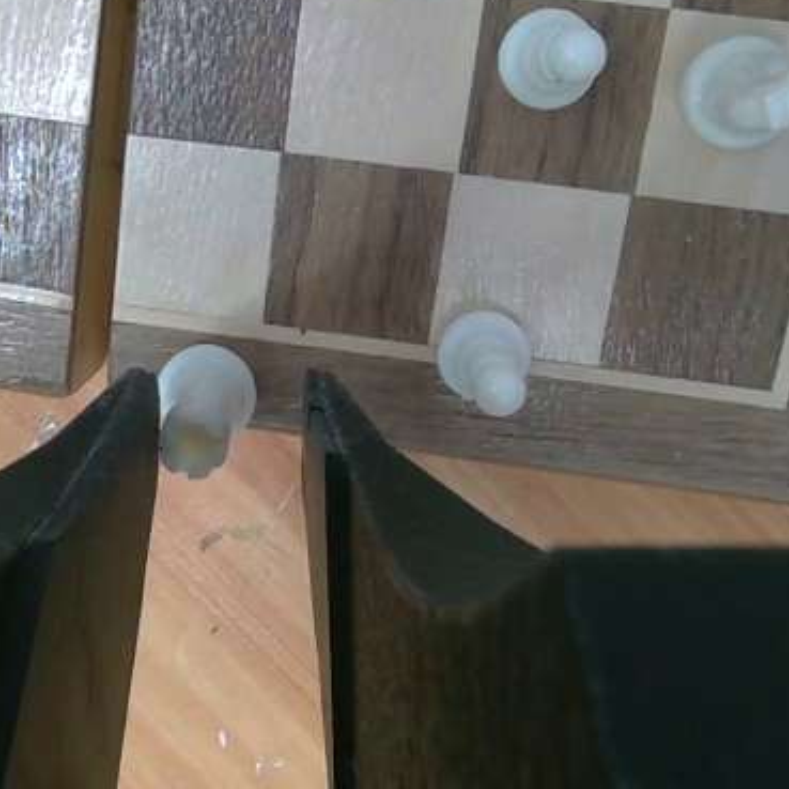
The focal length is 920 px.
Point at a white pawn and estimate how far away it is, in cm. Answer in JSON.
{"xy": [204, 403], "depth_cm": 15.8}
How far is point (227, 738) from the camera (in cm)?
21.5
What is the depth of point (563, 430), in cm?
16.4
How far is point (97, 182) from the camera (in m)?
0.165
